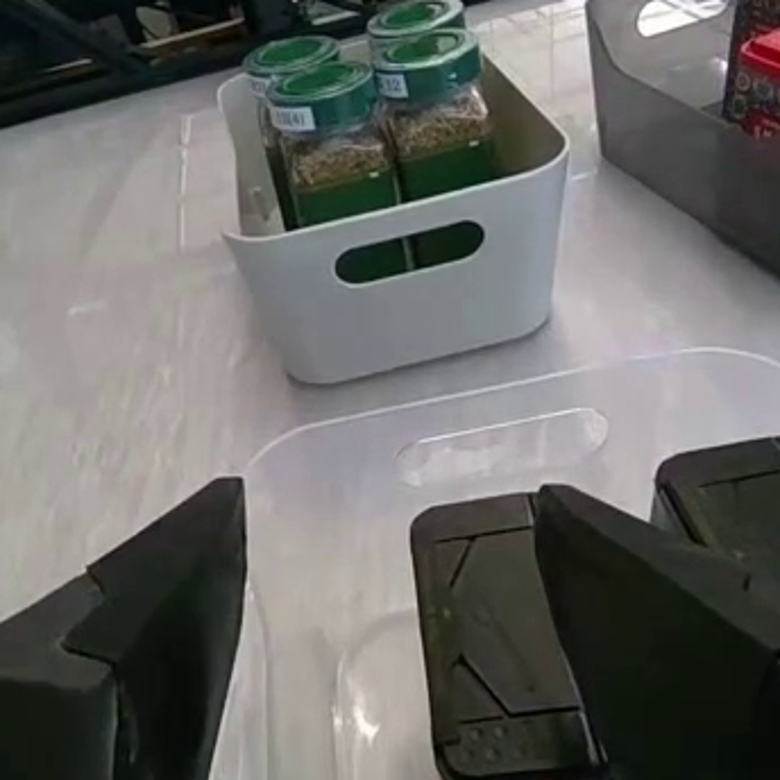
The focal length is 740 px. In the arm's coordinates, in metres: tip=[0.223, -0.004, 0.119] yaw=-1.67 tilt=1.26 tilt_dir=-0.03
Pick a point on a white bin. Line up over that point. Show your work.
White bin: at (350, 332)
Going straight down, the gripper lands at: (429, 677)
Gap right in the picture ~ -0.019 m
Gap up in the picture ~ 0.181 m
Picture right, in the arm's axes = (cos(yaw), sin(yaw)) = (cos(-1.67), sin(-1.67)) = (-0.099, -0.995)
Picture up, in the arm's axes = (-sin(yaw), cos(yaw)) = (0.995, -0.099)
Move = gap right * picture right + gap up * picture up = -0.019 * (-0.099, -0.995) + 0.181 * (0.995, -0.099) = (0.182, 0.001) m
Target = tip + move = (0.223, -0.004) + (0.182, 0.001) = (0.405, -0.003) m
Distance to move = sqrt(0.182**2 + 0.001**2) = 0.182 m
Lined up to begin with (within 0.02 m)? 0.182 >= 0.02, so no
